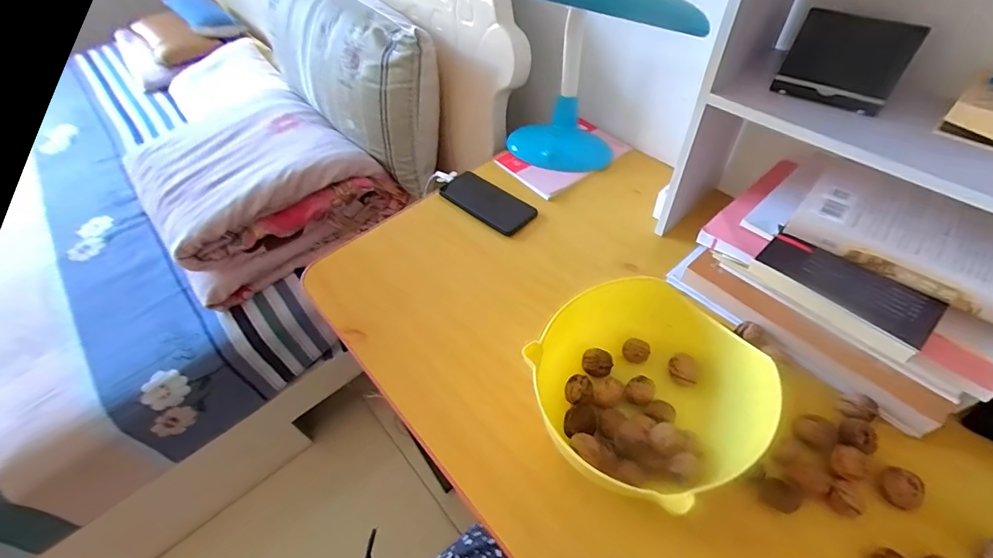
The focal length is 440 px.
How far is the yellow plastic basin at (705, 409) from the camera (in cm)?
46.2
